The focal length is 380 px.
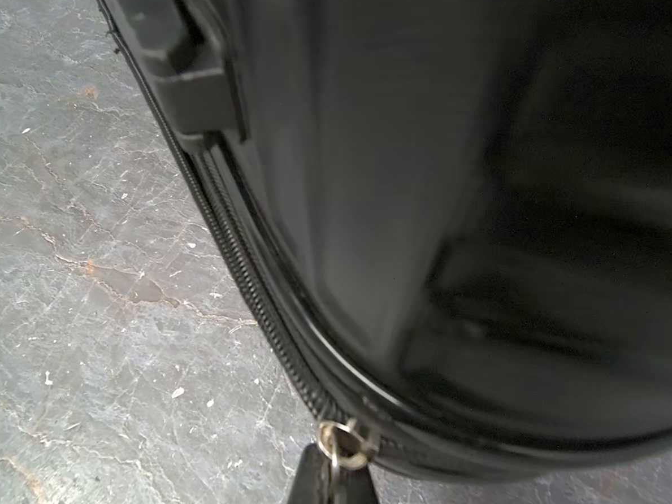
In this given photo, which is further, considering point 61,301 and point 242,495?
point 61,301

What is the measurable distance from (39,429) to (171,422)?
0.071m

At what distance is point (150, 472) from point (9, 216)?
8.34 inches

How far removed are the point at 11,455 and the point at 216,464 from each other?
108 millimetres

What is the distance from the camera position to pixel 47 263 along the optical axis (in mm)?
252

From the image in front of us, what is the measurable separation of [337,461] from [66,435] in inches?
7.34

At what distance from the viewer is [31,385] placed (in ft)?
0.688

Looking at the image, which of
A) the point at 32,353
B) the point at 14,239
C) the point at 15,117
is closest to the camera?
the point at 32,353

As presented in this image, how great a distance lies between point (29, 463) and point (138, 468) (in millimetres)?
58

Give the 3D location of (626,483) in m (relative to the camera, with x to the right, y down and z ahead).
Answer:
(0.134, 0.100, 0.175)

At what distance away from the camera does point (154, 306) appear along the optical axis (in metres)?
0.232

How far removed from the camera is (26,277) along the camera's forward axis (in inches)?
9.68

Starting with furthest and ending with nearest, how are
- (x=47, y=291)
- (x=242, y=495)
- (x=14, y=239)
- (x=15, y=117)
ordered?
(x=15, y=117), (x=14, y=239), (x=47, y=291), (x=242, y=495)

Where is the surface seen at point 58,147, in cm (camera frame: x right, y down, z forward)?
(-22.7, -7.9, 30.9)

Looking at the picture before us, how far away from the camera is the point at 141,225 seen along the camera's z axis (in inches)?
10.41

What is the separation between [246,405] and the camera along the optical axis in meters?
0.200

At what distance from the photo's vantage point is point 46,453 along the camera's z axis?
0.191 m

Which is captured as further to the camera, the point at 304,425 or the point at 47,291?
the point at 47,291

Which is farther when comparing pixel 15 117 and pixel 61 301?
pixel 15 117

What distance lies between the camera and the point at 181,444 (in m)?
0.191

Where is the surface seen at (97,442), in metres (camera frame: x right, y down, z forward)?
(-0.124, 0.092, 0.193)

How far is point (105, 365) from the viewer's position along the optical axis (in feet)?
0.703

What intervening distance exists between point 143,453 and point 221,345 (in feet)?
0.202
